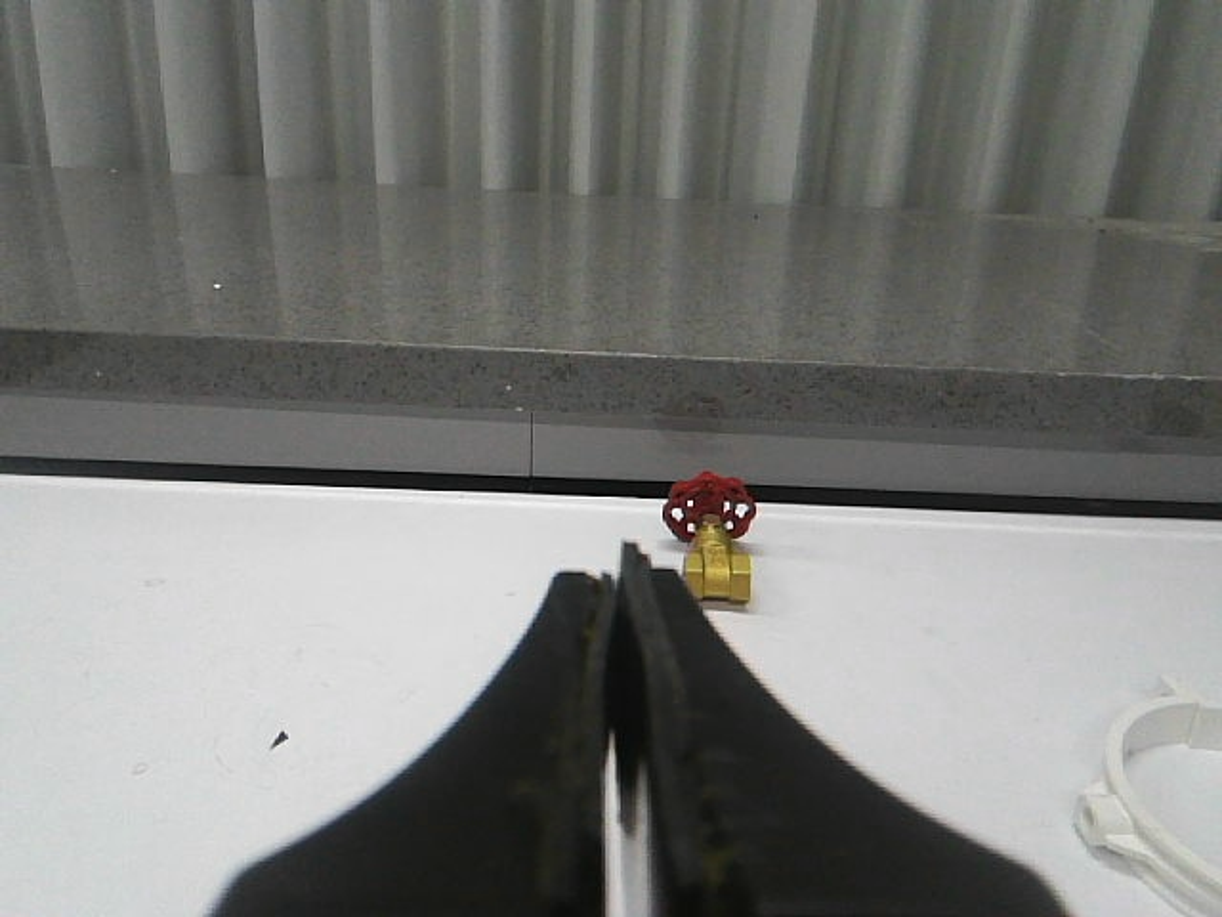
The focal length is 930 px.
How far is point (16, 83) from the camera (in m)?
1.114
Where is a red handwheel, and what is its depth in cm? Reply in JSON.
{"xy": [711, 501], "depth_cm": 52.8}
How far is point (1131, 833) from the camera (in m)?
0.340
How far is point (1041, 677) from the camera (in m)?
0.443
